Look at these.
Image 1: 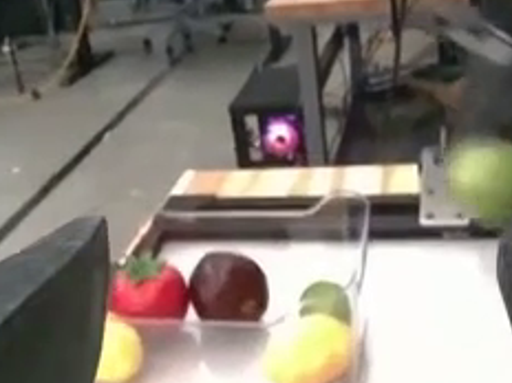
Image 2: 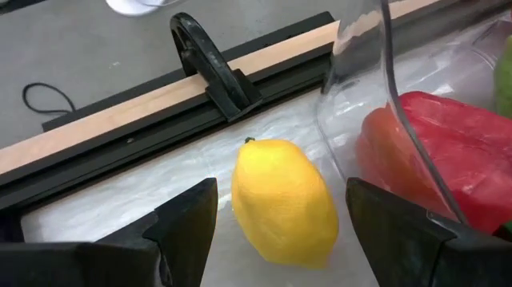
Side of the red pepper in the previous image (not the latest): left.
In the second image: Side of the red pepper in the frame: right.
